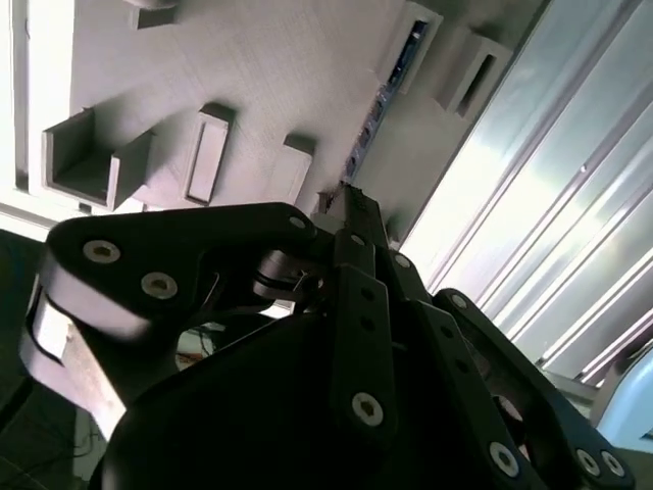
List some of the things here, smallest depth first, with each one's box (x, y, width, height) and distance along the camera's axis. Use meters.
gray slotted block: [435, 32, 77, 88]; 0.180 m
gray slotted block: [374, 0, 69, 94]; 0.183 m
gray slotted block: [182, 103, 54, 103]; 0.219 m
gray slotted block: [42, 108, 110, 103]; 0.219 m
gray slotted block: [265, 135, 50, 69]; 0.225 m
aluminum extrusion panel: [403, 0, 250, 384]; 0.254 m
light blue plastic object: [591, 345, 62, 108]; 0.287 m

